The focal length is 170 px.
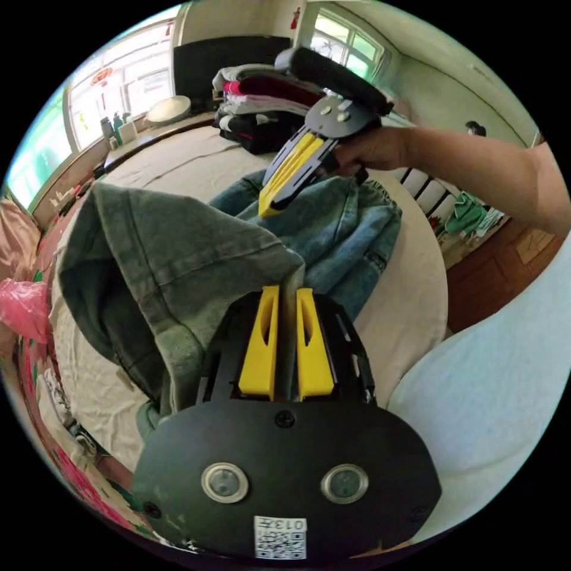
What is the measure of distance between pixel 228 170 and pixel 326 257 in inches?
17.52

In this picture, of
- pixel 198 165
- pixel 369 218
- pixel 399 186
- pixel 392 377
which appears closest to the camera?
pixel 392 377

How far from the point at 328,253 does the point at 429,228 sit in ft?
1.745

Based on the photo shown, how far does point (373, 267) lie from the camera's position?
0.271 metres

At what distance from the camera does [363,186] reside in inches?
14.68

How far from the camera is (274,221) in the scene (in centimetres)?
27.0

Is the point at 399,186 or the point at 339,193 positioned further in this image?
the point at 399,186

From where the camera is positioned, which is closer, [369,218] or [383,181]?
[369,218]

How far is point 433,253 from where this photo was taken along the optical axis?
0.405 metres

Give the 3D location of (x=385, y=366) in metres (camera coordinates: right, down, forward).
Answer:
(0.171, 0.133, 0.247)

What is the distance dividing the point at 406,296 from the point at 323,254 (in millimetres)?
222

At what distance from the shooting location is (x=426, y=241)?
1.386 feet

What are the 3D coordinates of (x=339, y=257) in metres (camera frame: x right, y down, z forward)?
(0.081, -0.052, 0.255)

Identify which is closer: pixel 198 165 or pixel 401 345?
pixel 401 345

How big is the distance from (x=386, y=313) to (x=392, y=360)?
90 millimetres

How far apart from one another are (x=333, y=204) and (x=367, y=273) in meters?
0.172

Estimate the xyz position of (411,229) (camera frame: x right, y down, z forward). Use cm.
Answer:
(39.5, -19.5, 42.9)

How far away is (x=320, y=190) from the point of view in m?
0.314

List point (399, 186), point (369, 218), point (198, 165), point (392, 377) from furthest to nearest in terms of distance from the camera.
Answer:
point (399, 186), point (198, 165), point (369, 218), point (392, 377)

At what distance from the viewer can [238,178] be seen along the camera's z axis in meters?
0.412

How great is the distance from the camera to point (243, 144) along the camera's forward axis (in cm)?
49.2

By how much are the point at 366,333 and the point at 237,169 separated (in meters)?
0.574

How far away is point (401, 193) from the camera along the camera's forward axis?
1.768 ft
